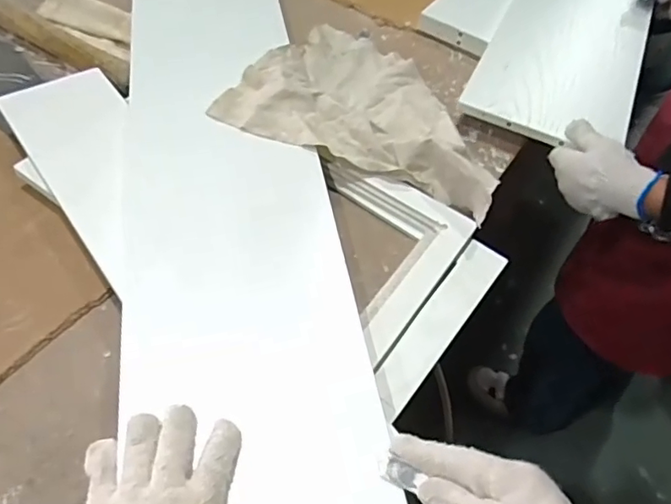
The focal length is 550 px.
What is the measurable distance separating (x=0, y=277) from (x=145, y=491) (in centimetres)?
29.7

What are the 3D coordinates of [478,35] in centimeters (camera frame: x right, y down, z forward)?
(20.4, -30.9, 78.3)

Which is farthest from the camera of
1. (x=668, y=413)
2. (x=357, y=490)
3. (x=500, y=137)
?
(x=668, y=413)

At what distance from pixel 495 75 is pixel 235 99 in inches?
13.40

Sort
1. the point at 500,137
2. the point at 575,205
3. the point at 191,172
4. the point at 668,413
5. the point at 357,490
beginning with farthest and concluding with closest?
the point at 668,413, the point at 500,137, the point at 575,205, the point at 191,172, the point at 357,490

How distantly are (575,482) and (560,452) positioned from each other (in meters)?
0.07

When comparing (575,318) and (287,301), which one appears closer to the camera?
(287,301)

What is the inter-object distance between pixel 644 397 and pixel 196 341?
1.46 meters

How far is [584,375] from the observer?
41.58 inches

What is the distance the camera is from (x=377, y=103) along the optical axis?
71.3 centimetres

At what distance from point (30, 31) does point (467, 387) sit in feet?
3.75

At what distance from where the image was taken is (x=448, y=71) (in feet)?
2.59

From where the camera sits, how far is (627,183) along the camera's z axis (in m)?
0.56

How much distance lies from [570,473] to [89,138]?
4.130 ft

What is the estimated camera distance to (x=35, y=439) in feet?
1.47

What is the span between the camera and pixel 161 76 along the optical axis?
0.66 meters

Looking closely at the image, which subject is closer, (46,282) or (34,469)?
(34,469)

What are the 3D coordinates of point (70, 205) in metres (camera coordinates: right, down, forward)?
(-0.261, -0.045, 0.540)

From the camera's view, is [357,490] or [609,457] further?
[609,457]

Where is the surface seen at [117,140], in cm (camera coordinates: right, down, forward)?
(-23.8, -12.1, 59.8)

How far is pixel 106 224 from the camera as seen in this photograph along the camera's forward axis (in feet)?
1.73

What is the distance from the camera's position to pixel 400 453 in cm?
39.9

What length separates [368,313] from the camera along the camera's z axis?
20.63 inches
